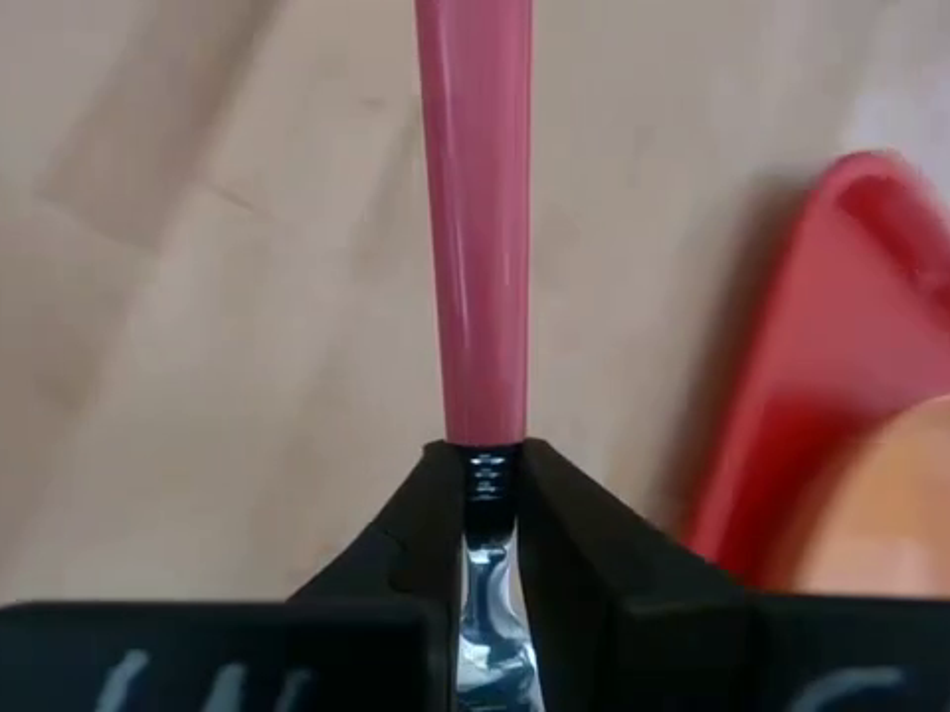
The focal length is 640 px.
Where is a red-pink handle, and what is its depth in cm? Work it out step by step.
Location: (475, 30)
Edges: (434, 223), (527, 223)
Span in the image = 527 - 434 = 93 px
True span ≈ 1.5 cm
Depth = focal length * true span / span in the image = 640 * 1.5 / 93 = 10.3 cm
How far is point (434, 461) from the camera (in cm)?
9.5
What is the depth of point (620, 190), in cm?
22.0
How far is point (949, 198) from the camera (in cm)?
33.6
